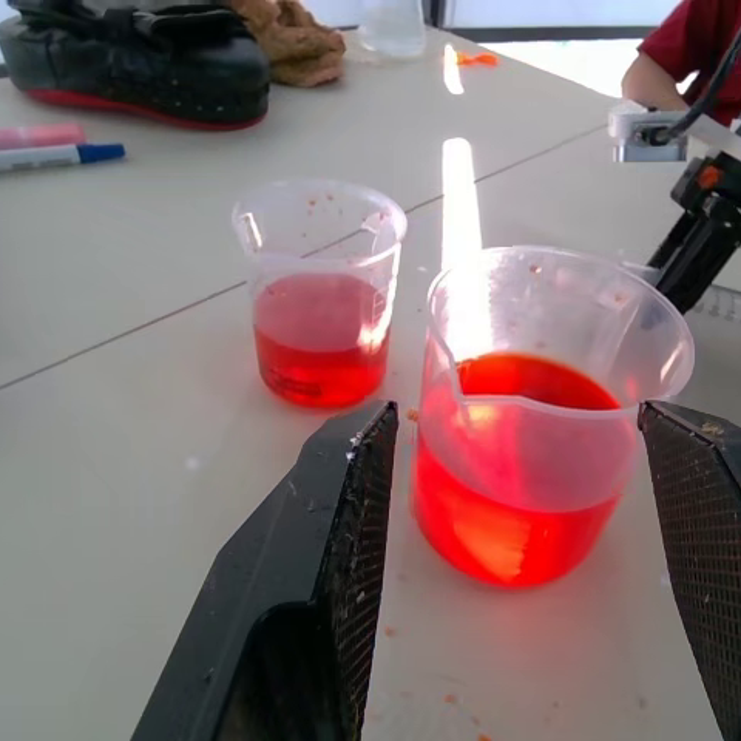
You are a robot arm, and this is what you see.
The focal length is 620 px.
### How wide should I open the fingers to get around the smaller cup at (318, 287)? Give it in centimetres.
6.2 centimetres

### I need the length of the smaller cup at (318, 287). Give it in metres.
0.109 metres

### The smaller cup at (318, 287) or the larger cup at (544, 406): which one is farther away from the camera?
the smaller cup

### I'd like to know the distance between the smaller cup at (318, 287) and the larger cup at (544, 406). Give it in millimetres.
125 millimetres

